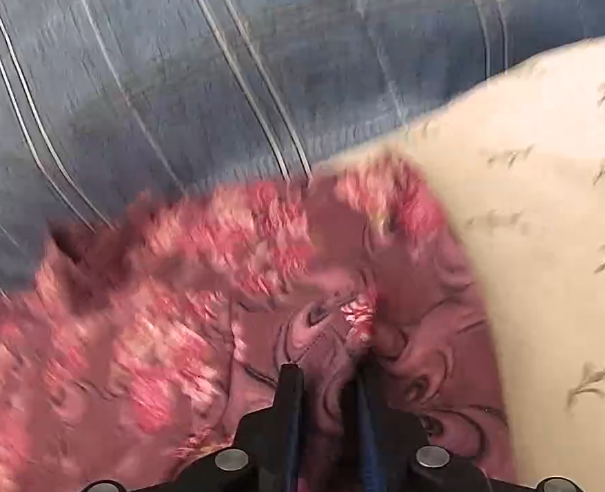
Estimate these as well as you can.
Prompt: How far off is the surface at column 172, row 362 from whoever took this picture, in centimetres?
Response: About 16.3 centimetres.

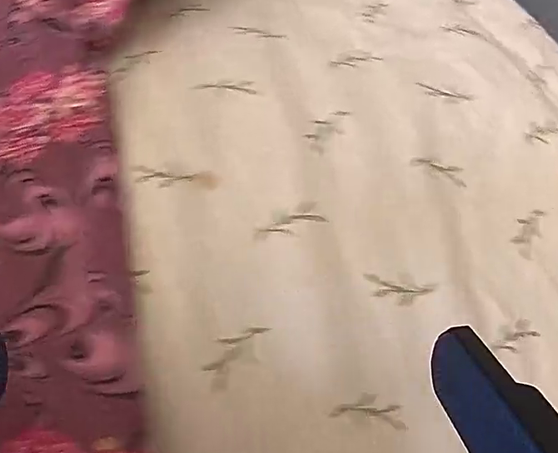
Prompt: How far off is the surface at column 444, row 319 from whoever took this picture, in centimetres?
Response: About 19.1 centimetres.

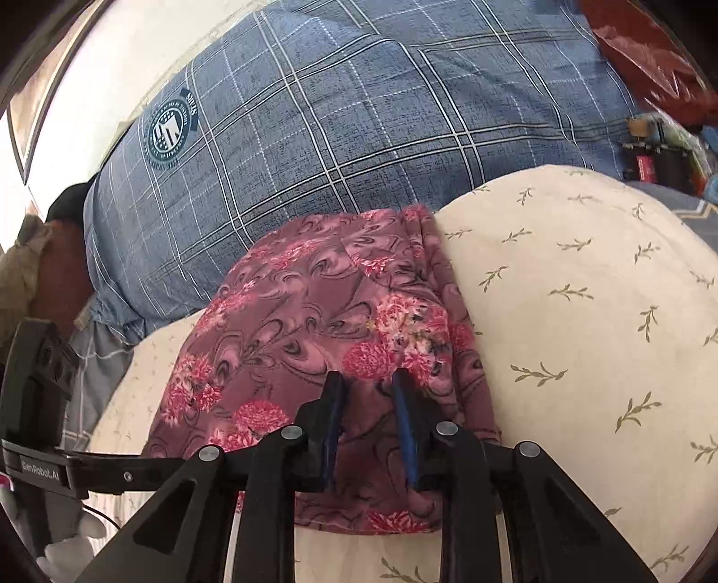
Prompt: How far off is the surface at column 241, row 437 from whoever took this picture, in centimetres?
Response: About 10.1 centimetres.

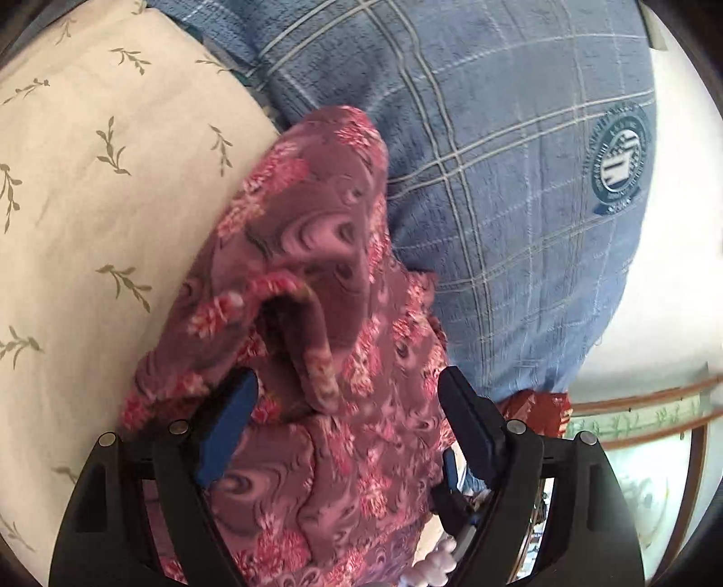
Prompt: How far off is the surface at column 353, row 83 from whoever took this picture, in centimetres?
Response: About 14.1 centimetres.

